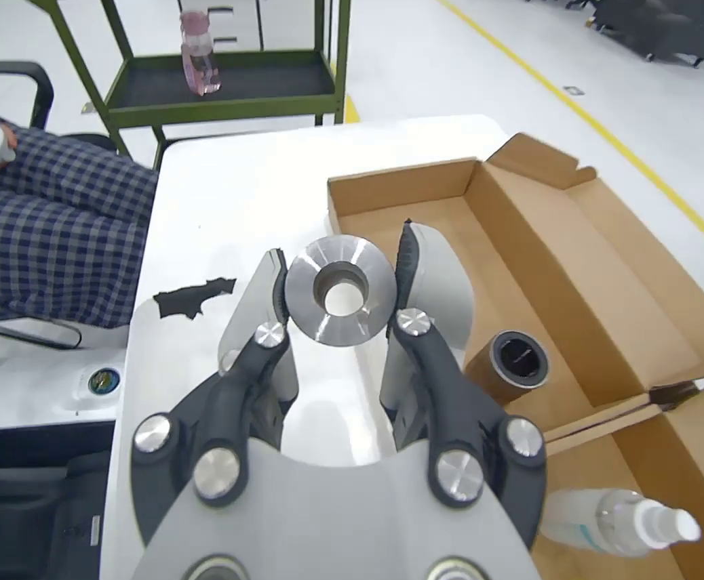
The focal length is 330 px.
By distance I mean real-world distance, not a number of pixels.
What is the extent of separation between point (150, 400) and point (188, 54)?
97.6cm

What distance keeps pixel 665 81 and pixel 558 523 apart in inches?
125.22

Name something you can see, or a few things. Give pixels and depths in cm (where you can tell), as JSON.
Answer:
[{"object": "shiny metal ring", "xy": [340, 298]}, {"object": "green cart", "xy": [200, 8]}, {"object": "black sleeve", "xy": [515, 362], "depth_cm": 29.7}]

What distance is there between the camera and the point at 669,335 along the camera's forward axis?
0.361 metres

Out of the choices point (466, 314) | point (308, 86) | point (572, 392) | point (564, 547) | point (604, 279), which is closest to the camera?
point (466, 314)

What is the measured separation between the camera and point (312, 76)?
0.979 meters

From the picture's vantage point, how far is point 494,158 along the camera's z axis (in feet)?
1.344

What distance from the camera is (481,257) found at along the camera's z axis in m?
0.409

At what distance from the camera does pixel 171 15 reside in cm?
202.5

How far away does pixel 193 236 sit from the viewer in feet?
1.378

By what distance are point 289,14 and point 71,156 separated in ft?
4.876

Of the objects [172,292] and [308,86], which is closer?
[172,292]

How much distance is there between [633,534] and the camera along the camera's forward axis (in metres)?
0.181

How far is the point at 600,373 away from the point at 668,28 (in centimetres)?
332.1

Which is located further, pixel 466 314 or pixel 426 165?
pixel 426 165

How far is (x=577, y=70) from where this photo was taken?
1962 millimetres

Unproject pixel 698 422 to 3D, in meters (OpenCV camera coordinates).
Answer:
(0.299, 0.117, 0.263)

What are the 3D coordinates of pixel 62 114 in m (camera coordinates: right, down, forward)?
(-1.384, -0.826, 1.388)
